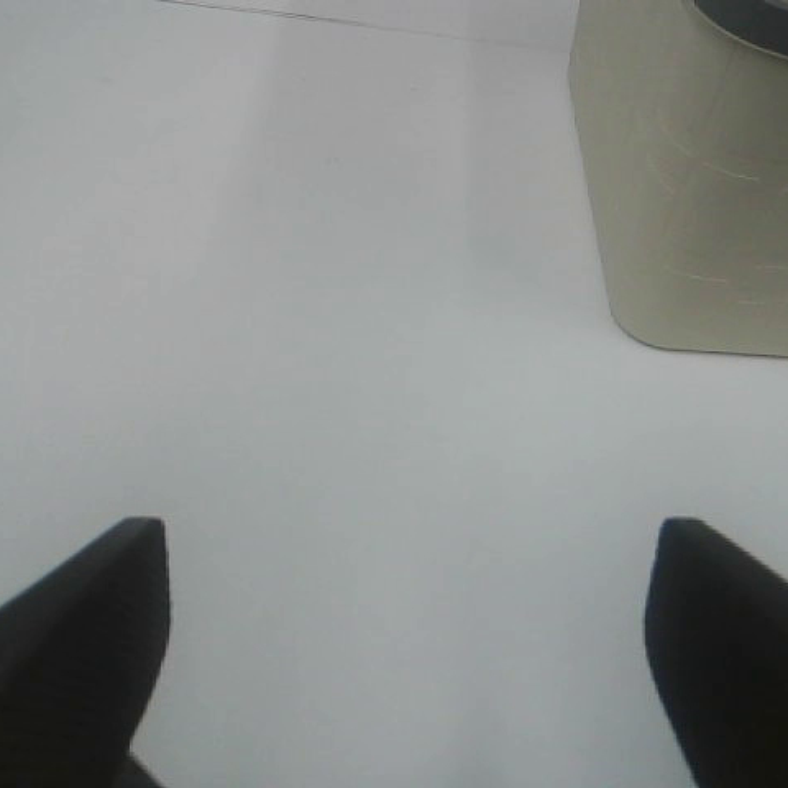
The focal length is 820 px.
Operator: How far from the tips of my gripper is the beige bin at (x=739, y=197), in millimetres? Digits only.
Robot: 294
